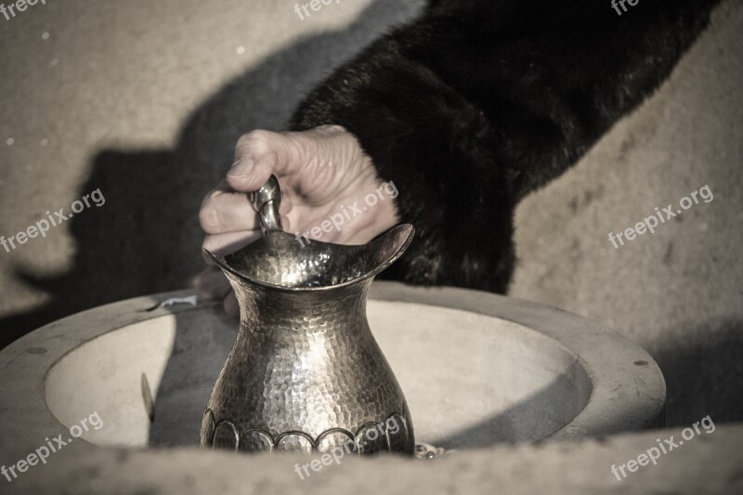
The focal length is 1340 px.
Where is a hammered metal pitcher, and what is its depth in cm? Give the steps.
Location: (306, 346)
Endpoints: (273, 177), (312, 450)
Size in pixels = √((312 − 273)² + (450 − 177)²) = 276 px
Physical size ≈ 15.5 cm
Depth = focal length × physical size / size in pixels = 1340 × 15.5 / 276 = 75.3 cm
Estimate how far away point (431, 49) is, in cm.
103.9
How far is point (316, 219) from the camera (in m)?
1.00
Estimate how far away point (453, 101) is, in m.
0.99
